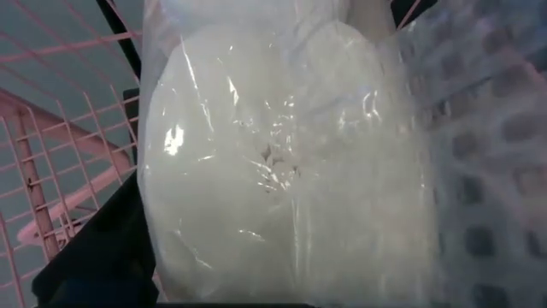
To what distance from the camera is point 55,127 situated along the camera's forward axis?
0.313 m
